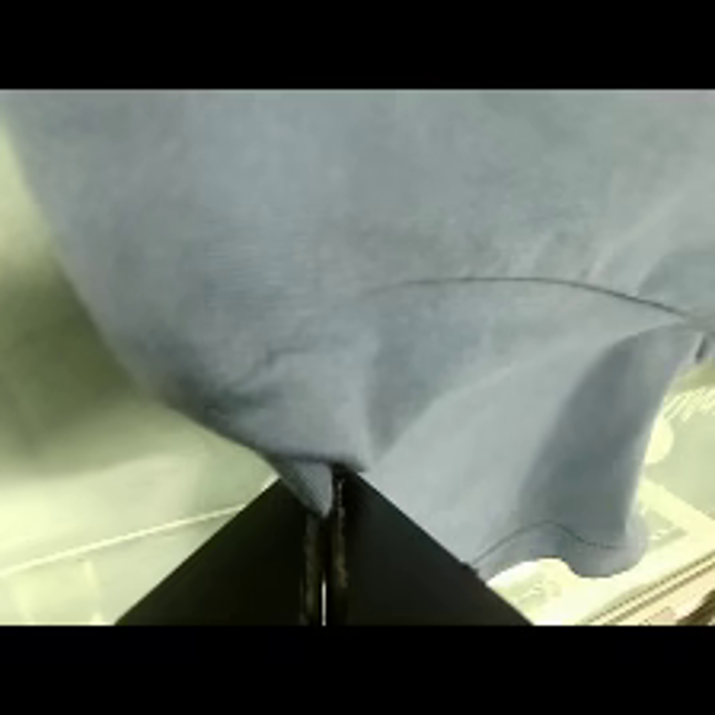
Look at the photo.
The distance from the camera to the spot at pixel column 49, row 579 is 16 cm.
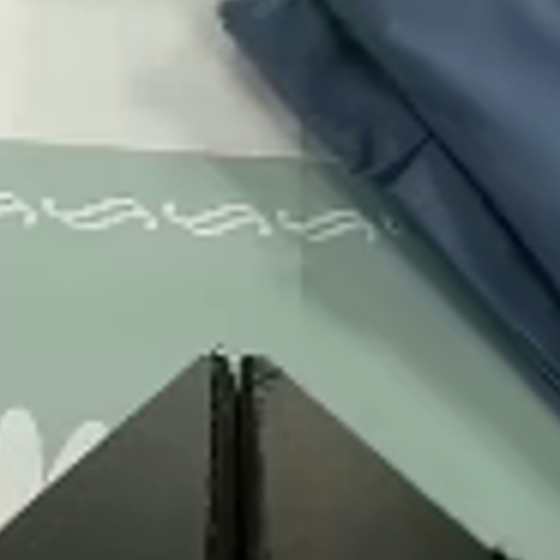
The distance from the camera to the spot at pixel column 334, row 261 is 42 cm.
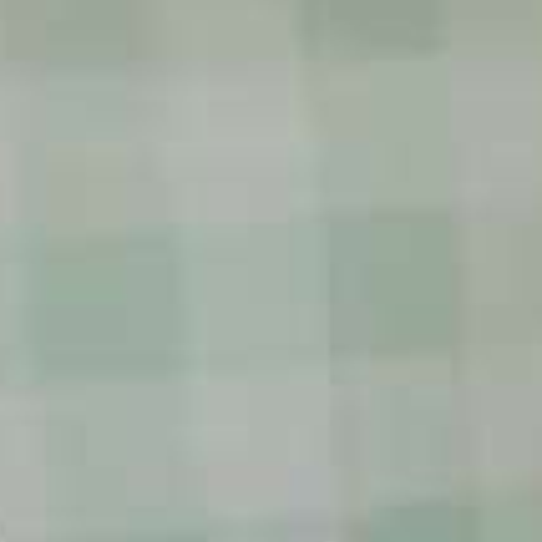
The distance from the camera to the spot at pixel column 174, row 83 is 31 cm.
